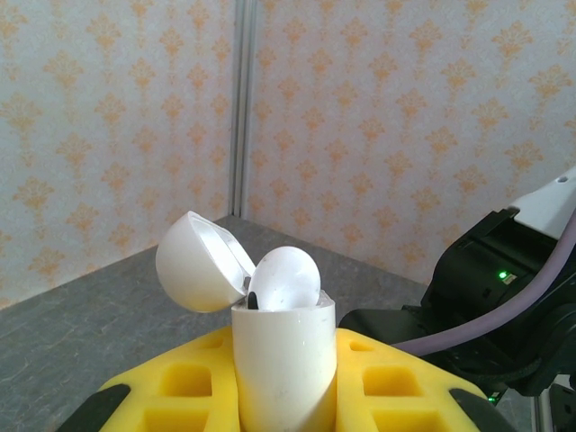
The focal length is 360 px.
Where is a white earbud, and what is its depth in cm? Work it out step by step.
Location: (284, 283)
Endpoints: (251, 278), (319, 278)
Span in the image = 319 − 251 = 68 px
Physical span ≈ 1.4 cm
Distance from the camera = focal length × physical span ÷ span in the image = 360 × 1.4 ÷ 68 = 7.4 cm
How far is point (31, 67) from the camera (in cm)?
51.0
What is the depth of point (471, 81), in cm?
63.5
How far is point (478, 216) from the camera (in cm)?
68.7
